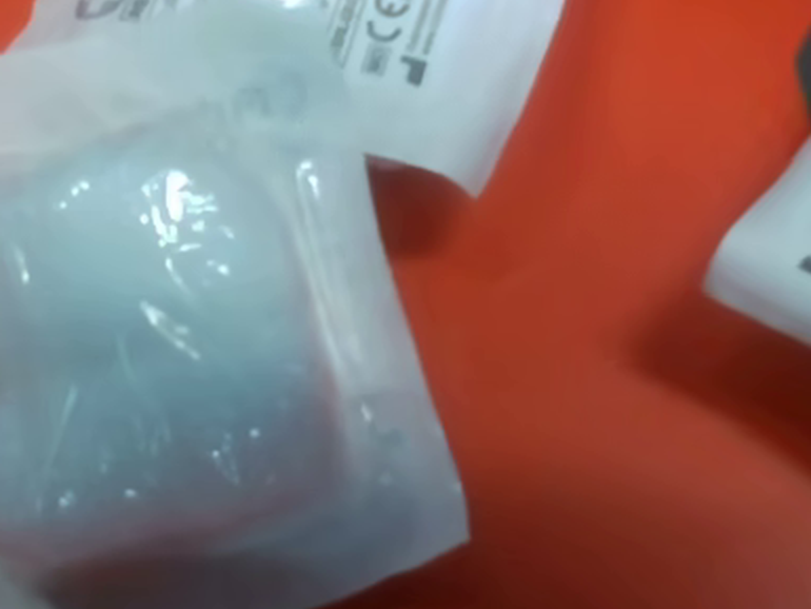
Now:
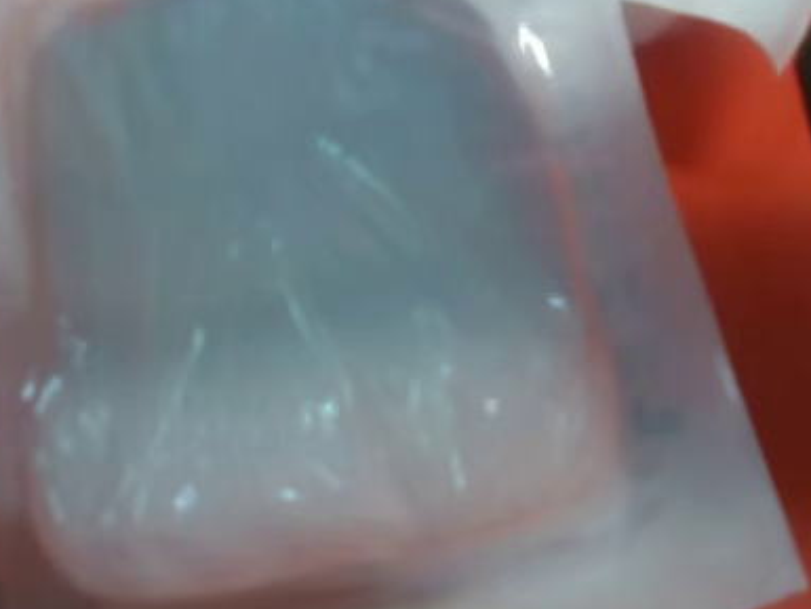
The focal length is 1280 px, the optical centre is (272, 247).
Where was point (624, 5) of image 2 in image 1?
[366, 157]
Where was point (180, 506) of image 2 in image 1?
[63, 504]
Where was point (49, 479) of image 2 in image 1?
out of view
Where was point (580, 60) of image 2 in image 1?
[337, 195]
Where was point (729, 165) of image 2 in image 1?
[456, 256]
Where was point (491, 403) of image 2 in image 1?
[254, 431]
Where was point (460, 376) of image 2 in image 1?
[236, 416]
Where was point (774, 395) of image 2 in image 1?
[474, 417]
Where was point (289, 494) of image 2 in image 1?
[130, 492]
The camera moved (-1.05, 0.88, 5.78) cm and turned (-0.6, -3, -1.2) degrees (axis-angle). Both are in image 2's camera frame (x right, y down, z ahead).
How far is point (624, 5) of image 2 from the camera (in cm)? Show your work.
Match in image 1: (366, 157)
Lens distortion: small
With the camera's turn undone = (366, 157) rotated by (0.6, 3, 1.2) degrees = (436, 146)
Disparity in x = 436 - 624 = -188 px
Pixels from centre = 436 - 272 = 164 px
Depth = (focal length × move right - pixels from centre × move ahead) / disparity = (1280 × (-1.05) - 164 × 5.78) / (-188) = (-1344 - 947.92) / (-188) = -2291.92 / (-188) = 12.2 cm
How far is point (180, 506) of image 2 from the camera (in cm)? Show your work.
Match in image 1: (63, 504)
Lens distortion: small
With the camera's turn undone = (63, 504) rotated by (0.6, 3, 1.2) degrees = (127, 485)
Disparity in x = 127 - 180 = -53 px
Pixels from centre = 127 - 272 = -145 px
Depth = (focal length × move right - pixels from centre × move ahead) / disparity = (1280 × (-1.05) - (-145) × 5.78) / (-53) = (-1344 - (-838.1)) / (-53) = -505.9 / (-53) = 9.5 cm
